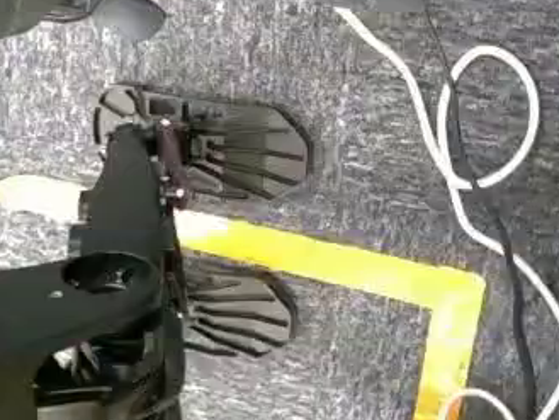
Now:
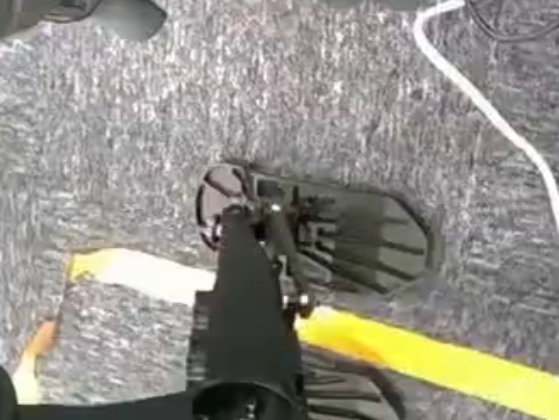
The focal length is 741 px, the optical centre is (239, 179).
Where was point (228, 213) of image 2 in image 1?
[121, 130]
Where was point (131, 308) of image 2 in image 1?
[40, 233]
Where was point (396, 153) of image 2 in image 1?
[277, 67]
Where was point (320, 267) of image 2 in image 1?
[211, 178]
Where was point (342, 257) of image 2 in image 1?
[231, 167]
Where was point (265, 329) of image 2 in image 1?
[141, 216]
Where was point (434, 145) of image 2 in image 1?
[310, 58]
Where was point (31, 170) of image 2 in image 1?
out of view
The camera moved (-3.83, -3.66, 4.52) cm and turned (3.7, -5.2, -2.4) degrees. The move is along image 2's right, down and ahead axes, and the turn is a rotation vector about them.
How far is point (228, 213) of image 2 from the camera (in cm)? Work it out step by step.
Same point in image 1: (121, 130)
Lens distortion: small
With the camera's turn undone = (121, 130) rotated by (-3.7, 5.2, 2.4) degrees = (190, 175)
Parallax in x = 190 - 228 = -38 px
Pixels from centre = 190 - 239 = -49 px
Depth = (focal length * move right - pixels from centre * move ahead) / parallax = (741 * (-3.83) - (-49) * 4.52) / (-38) = (-2838.03 - (-221.48)) / (-38) = -2616.55 / (-38) = 68.9 cm
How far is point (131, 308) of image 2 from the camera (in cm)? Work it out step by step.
Same point in image 1: (40, 233)
Lens distortion: small
With the camera's turn undone = (40, 233) rotated by (-3.7, 5.2, 2.4) degrees = (107, 273)
Parallax in y = 273 - 308 = -35 px
Pixels from centre = 273 - 179 = 94 px
Depth = (focal length * move down - pixels from centre * move ahead) / parallax = (741 * (-3.66) - 94 * 4.52) / (-35) = (-2712.06 - 424.88) / (-35) = -3136.94 / (-35) = 89.6 cm
